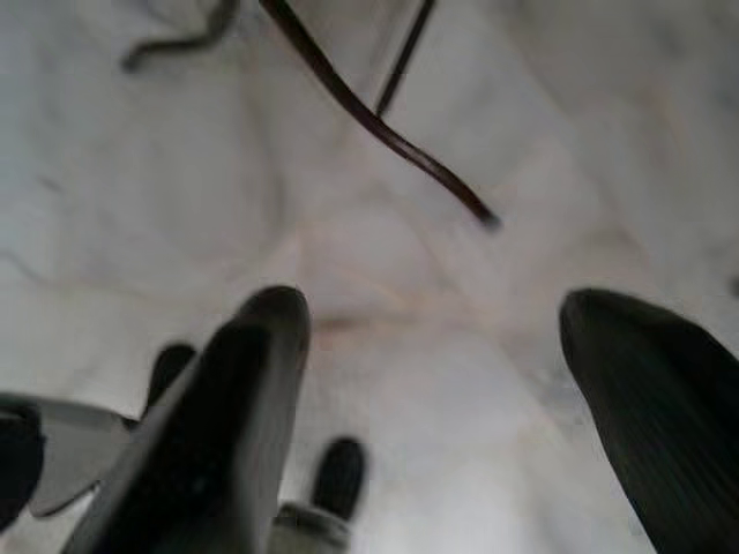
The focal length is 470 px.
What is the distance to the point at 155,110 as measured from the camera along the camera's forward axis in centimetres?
82.3

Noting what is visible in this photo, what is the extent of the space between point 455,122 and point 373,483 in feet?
1.870

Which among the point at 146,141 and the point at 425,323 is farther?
the point at 146,141

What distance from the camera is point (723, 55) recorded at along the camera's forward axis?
0.834m

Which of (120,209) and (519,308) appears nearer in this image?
(519,308)

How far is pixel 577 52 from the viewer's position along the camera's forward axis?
2.749 feet

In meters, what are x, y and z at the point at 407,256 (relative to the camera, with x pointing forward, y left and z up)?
(0.680, -0.056, 0.029)

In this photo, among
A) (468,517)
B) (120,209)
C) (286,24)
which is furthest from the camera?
(120,209)

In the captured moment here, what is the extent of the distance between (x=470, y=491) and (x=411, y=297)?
0.891 ft

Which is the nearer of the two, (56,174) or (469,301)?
(469,301)

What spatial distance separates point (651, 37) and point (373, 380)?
0.794 m

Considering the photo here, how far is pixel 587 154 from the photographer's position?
0.803 metres

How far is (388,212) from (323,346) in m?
0.218

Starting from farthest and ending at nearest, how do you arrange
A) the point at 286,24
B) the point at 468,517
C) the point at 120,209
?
the point at 120,209 > the point at 468,517 > the point at 286,24

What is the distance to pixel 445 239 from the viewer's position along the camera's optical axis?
2.250 ft

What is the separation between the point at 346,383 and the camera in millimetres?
653

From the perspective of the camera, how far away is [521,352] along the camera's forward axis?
653mm

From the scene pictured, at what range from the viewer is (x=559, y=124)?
81.1 centimetres

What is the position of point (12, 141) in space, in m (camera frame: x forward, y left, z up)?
(0.829, 0.636, 0.243)

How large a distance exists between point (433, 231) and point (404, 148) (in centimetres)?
14.7

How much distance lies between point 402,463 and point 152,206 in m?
0.573

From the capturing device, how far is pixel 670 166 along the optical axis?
0.818m

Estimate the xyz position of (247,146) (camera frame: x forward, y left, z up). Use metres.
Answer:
(0.782, 0.203, 0.220)
